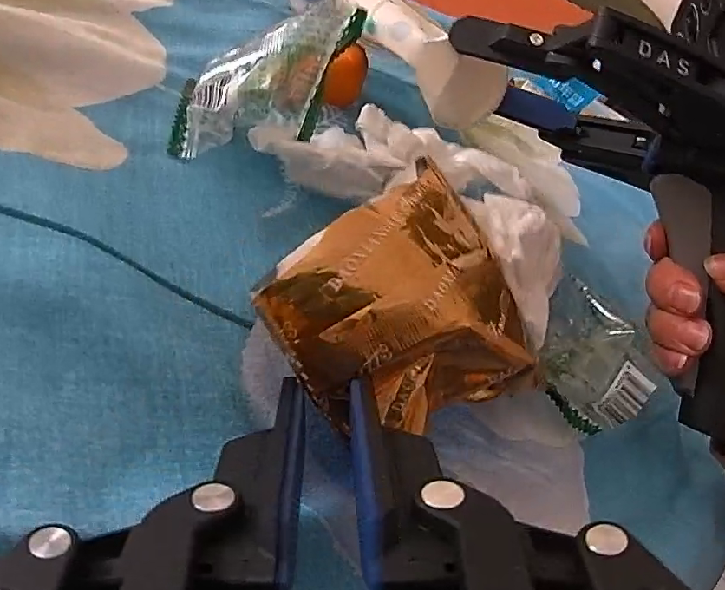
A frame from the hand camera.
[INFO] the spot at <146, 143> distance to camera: 16 centimetres
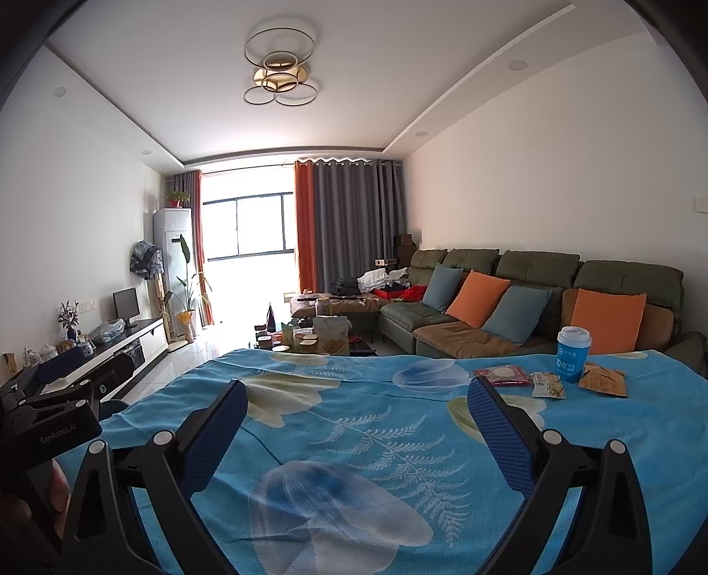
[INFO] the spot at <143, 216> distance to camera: 245 centimetres
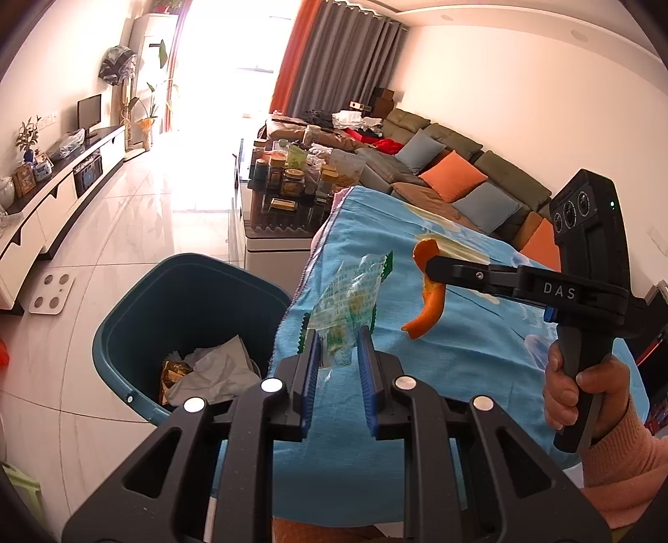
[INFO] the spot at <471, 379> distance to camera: 19 centimetres
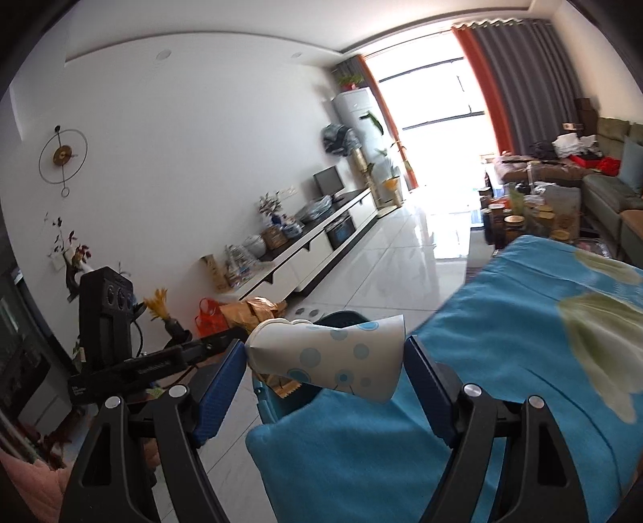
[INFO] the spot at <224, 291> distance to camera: 167 centimetres
